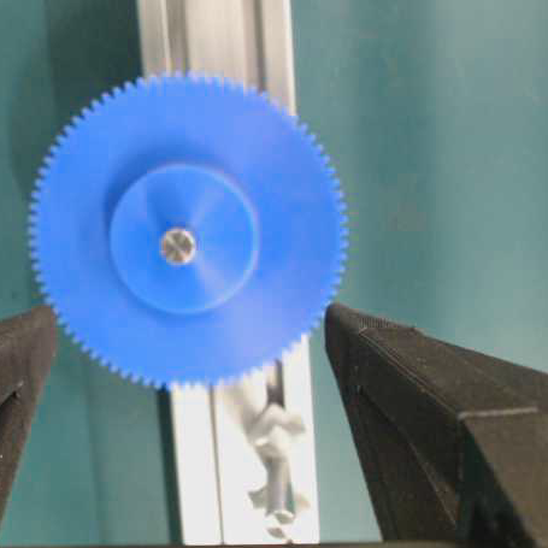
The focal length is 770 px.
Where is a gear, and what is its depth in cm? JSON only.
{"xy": [99, 278], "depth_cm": 30.5}
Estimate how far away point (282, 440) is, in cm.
33.3
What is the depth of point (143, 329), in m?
0.31
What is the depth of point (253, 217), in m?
0.29
